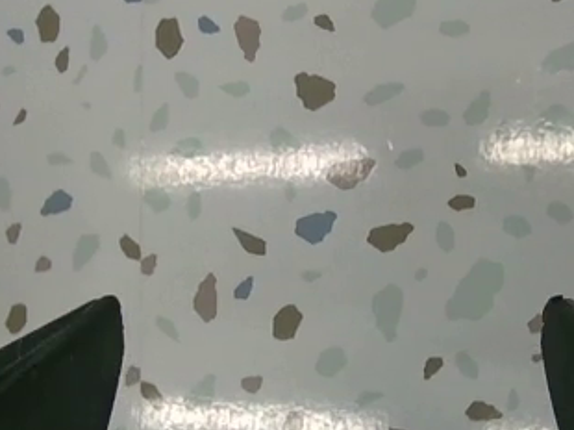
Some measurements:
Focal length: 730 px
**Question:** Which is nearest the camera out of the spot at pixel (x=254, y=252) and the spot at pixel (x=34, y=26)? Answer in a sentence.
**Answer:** The spot at pixel (x=254, y=252) is in front.

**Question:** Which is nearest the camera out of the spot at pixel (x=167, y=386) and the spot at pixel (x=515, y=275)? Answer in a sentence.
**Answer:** The spot at pixel (x=515, y=275) is in front.

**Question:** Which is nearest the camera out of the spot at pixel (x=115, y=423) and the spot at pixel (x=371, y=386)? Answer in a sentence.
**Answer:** The spot at pixel (x=371, y=386) is in front.

